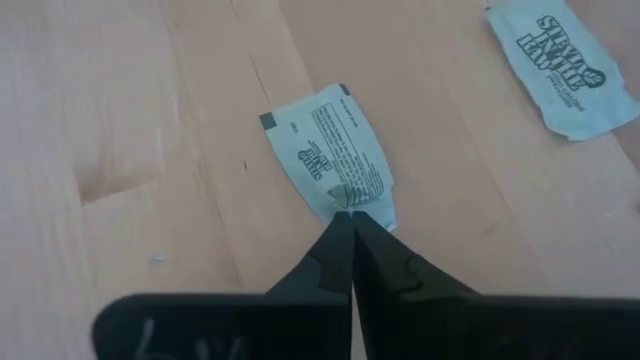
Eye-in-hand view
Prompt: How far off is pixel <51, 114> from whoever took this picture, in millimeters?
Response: 114 millimeters

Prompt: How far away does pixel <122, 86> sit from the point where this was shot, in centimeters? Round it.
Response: 12 centimeters

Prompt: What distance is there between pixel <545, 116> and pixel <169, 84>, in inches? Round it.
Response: 5 inches

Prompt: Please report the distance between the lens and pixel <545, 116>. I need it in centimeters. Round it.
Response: 10 centimeters

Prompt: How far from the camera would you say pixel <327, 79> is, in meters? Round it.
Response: 0.11 meters

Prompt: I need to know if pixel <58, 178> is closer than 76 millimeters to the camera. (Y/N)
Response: N

